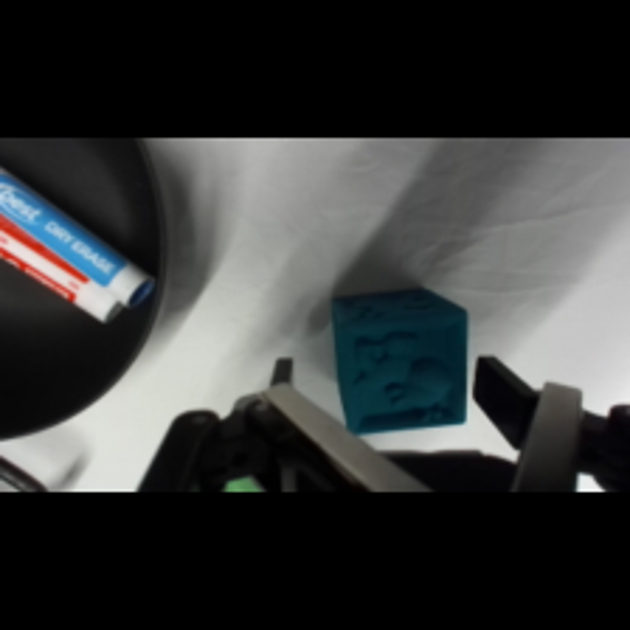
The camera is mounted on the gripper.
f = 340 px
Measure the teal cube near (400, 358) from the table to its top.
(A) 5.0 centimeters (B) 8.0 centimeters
A
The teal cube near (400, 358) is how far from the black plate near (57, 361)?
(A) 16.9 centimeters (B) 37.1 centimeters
A
